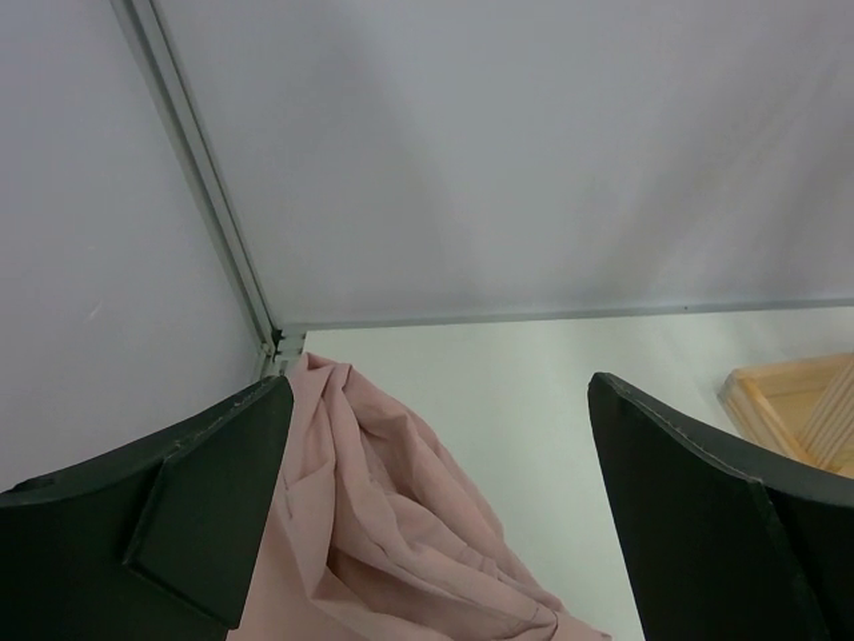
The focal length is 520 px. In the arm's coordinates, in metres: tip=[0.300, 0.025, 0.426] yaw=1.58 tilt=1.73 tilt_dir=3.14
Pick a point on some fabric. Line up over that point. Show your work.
Fabric: at (383, 548)
Spot straight below the gripper: (458, 614)
Gap right in the image ≈ -0.036 m
Gap up in the image ≈ 0.022 m
Image right, in the arm's axes = (cos(yaw), sin(yaw)) = (cos(1.58), sin(1.58)) = (-0.009, 1.000)
Image up, in the arm's axes = (-sin(yaw), cos(yaw)) = (-1.000, -0.009)
Move = gap right * image right + gap up * image up = -0.036 * (-0.009, 1.000) + 0.022 * (-1.000, -0.009) = (-0.022, -0.036) m
New position = tip + move = (0.300, 0.025) + (-0.022, -0.036) = (0.278, -0.011) m
Length of the move = sqrt((-0.022)^2 + (-0.036)^2) = 0.042 m
Lined up before moving (within 0.02 m)? 0.042 >= 0.02, so no
